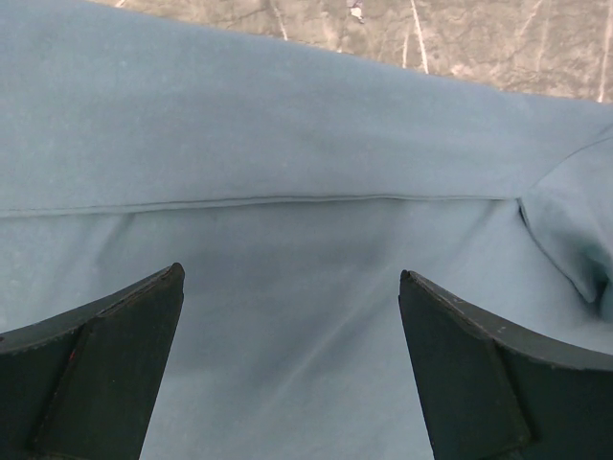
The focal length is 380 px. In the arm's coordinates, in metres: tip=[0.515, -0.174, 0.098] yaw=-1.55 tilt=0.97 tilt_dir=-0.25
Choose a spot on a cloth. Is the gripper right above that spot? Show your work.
Cloth: pixel (237, 157)
Spot straight below the gripper: (248, 266)
Offset right in the picture ≈ -0.009 m
Offset up in the picture ≈ 0.063 m
Picture right, in the arm's axes = (cos(yaw), sin(yaw)) = (cos(-1.55), sin(-1.55)) = (0.021, -1.000)
Picture up, in the arm's axes = (-sin(yaw), cos(yaw)) = (1.000, 0.021)
Move = offset right × picture right + offset up × picture up = -0.009 × (0.021, -1.000) + 0.063 × (1.000, 0.021) = (0.063, 0.010) m
Target = tip + move = (0.515, -0.174) + (0.063, 0.010) = (0.578, -0.164) m
Distance to move = √(0.063² + 0.010²) = 0.064 m
Lined up (within 0.02 m)? 0.064 ≥ 0.02, so no
